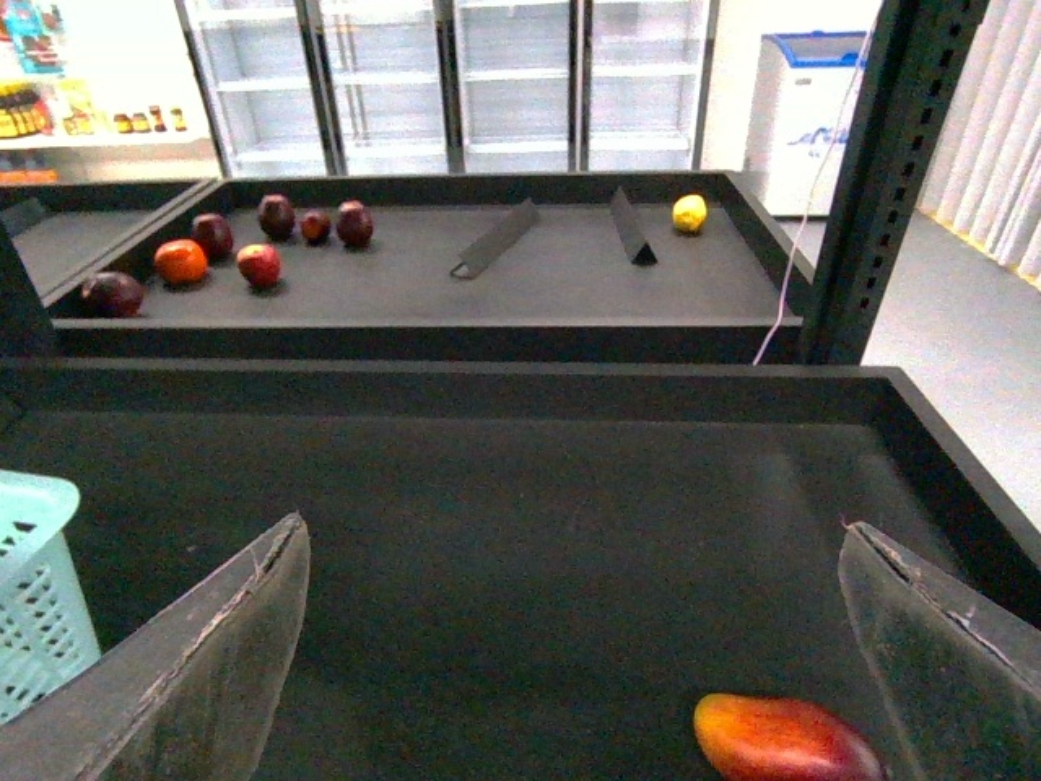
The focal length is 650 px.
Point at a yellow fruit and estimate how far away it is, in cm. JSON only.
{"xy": [692, 210], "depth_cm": 133.3}
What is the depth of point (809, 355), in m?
0.849
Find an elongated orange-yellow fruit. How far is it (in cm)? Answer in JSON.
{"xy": [757, 739], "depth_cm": 43.2}
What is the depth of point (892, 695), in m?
0.087
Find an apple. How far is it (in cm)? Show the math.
Location: (257, 261)
Opposite edges: (258, 244), (258, 288)
Size in pixels = 288 - 244 = 44 px
True size ≈ 8.0 cm
Distance from the camera = focal length * true size / size in pixels = 650 * 8.0 / 44 = 118.2 cm
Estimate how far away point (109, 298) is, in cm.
105.6
